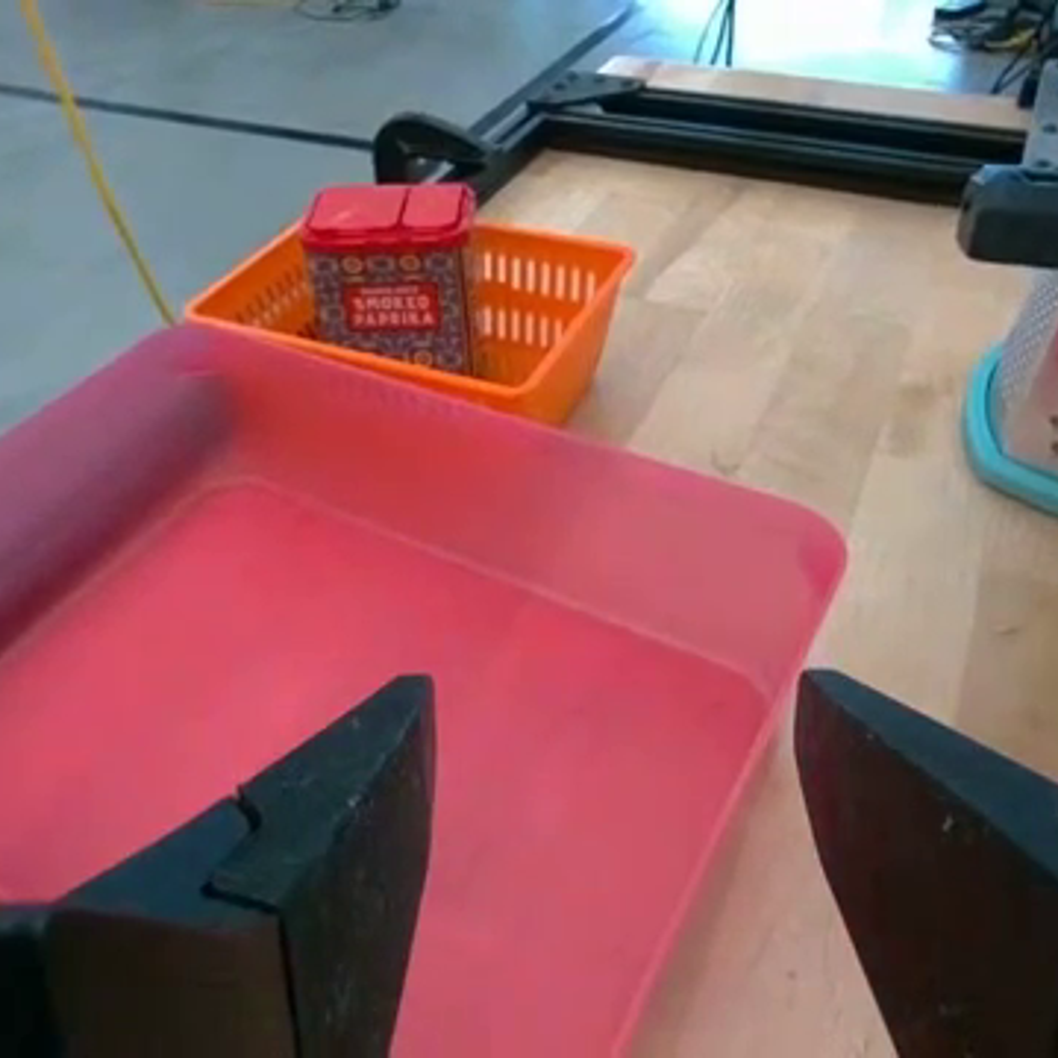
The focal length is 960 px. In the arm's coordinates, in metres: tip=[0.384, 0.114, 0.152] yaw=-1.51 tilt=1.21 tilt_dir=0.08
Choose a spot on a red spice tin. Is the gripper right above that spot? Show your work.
Red spice tin: pixel (392, 271)
Going straight down, the gripper lands: below the picture
Gap right in the picture ≈ -0.064 m
Gap up in the picture ≈ 0.275 m
Picture right, in the arm's axes = (cos(yaw), sin(yaw)) = (cos(-1.51), sin(-1.51)) = (0.061, -0.998)
Picture up, in the arm's axes = (-sin(yaw), cos(yaw)) = (0.998, 0.061)
Move = gap right · picture right + gap up · picture up = -0.064 · (0.061, -0.998) + 0.275 · (0.998, 0.061) = (0.271, 0.081) m
Target = tip + move = (0.384, 0.114) + (0.271, 0.081) = (0.655, 0.195) m
Distance to move = √(0.271² + 0.081²) = 0.283 m
Lined up (within 0.02 m)? 0.283 ≥ 0.02, so no
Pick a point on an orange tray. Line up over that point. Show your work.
Orange tray: pixel (501, 295)
Going straight down, the gripper lands: below the picture
Gap right in the picture ≈ -0.026 m
Gap up in the picture ≈ 0.319 m
Picture right, in the arm's axes = (cos(yaw), sin(yaw)) = (cos(-1.51), sin(-1.51)) = (0.061, -0.998)
Picture up, in the arm's axes = (-sin(yaw), cos(yaw)) = (0.998, 0.061)
Move = gap right · picture right + gap up · picture up = -0.026 · (0.061, -0.998) + 0.319 · (0.998, 0.061) = (0.317, 0.045) m
Target = tip + move = (0.384, 0.114) + (0.317, 0.045) = (0.701, 0.159) m
Distance to move = √(0.317² + 0.045²) = 0.320 m
Lined up already (within 0.02 m)? 0.320 ≥ 0.02, so no
